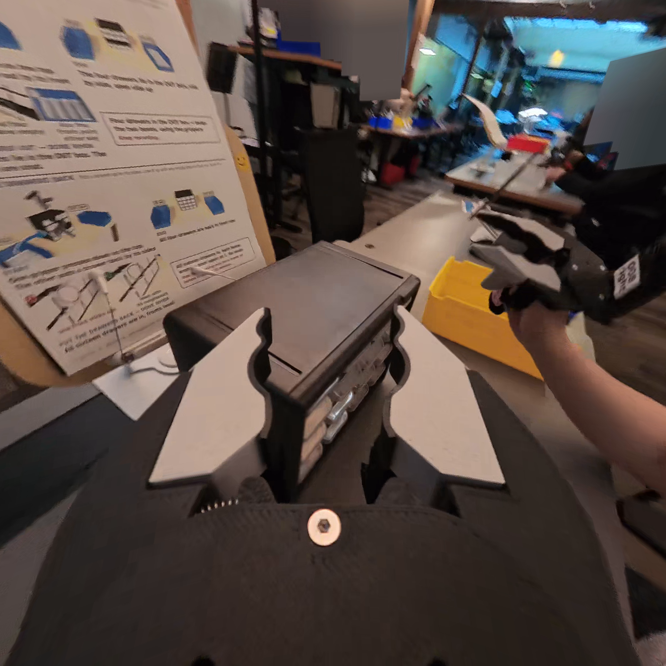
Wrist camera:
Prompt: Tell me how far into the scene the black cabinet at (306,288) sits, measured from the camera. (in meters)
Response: Close to 0.314 m.

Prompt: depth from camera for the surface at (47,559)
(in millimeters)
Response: Roughly 50 mm from the viewpoint.

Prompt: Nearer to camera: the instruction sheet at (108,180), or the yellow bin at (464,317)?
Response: The instruction sheet is the nearer one.

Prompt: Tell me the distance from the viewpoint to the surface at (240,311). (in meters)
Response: It's roughly 0.269 m from the lens.

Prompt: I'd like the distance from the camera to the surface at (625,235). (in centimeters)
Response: Roughly 159.6 cm from the viewpoint.

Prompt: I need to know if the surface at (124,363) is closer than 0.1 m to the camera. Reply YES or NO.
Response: NO

